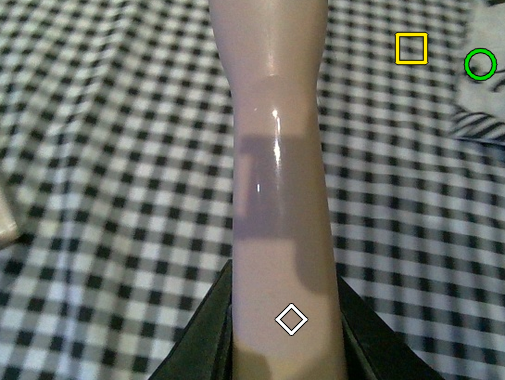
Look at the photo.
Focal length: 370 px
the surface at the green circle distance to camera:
36.9 cm.
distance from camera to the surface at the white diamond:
7.4 cm.
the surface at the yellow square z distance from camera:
37.7 cm.
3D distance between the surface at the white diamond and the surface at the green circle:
39.6 cm.
